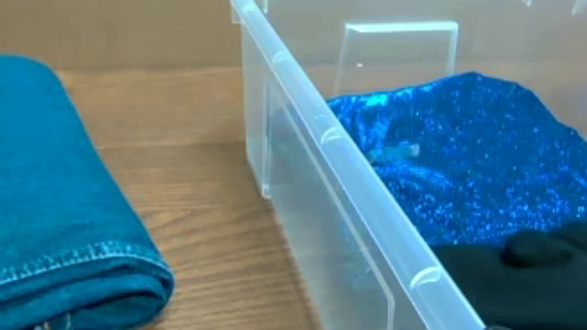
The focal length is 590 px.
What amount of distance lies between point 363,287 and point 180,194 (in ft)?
0.676

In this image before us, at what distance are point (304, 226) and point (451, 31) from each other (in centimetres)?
22.3

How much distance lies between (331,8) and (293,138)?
0.514ft

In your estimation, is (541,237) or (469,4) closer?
(541,237)

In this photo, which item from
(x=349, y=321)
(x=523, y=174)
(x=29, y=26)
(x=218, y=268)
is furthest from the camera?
(x=29, y=26)

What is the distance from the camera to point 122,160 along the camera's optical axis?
0.439 metres

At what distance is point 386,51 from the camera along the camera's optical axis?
0.455 meters

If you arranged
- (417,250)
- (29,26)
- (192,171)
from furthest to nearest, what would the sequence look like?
(29,26)
(192,171)
(417,250)

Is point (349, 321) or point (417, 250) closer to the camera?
point (417, 250)

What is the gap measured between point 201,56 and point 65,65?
143mm

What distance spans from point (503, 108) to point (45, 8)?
416mm

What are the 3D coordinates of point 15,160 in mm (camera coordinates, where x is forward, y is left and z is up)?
(324, 165, 2)

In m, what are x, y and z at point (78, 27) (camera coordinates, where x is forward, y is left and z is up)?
(0.556, 0.217, 0.138)

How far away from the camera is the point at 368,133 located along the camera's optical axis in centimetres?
40.9

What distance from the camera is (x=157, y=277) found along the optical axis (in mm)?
292

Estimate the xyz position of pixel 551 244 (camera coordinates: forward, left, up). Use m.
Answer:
(0.283, -0.112, -0.035)

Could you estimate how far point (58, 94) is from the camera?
1.388 ft

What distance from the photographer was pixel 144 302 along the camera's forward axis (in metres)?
0.296

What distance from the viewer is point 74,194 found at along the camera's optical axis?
0.309m

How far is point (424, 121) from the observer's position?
42.0 cm

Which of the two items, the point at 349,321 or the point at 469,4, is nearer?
the point at 349,321

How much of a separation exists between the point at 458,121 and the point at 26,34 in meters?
0.409

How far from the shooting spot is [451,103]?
0.441 metres
